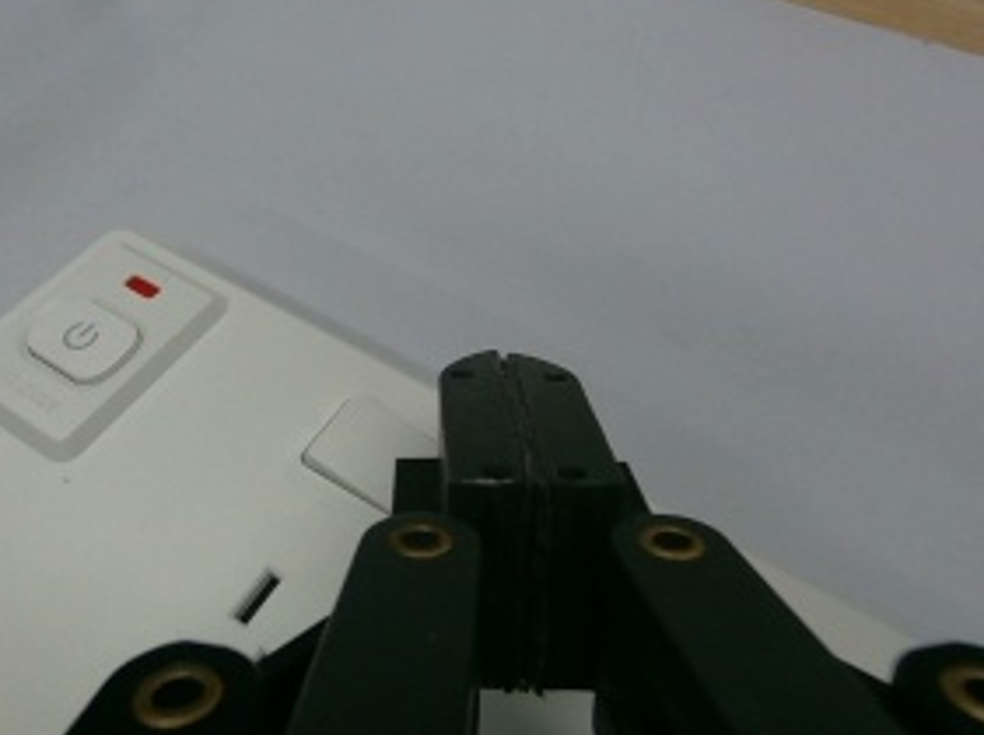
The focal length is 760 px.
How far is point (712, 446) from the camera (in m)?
0.145
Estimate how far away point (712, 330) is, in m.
0.161
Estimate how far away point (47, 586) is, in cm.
10.3
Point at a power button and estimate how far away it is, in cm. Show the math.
Position in the image: (78, 337)
Edges: (60, 373), (101, 308)
Size in pixels = √((101 − 60)² + (373 − 308)²) = 77 px
Physical size ≈ 1.3 cm
Distance from the camera = focal length × physical size ÷ size in pixels = 760 × 1.3 ÷ 77 = 12.8 cm
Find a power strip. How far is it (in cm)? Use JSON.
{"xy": [131, 467], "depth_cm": 11.3}
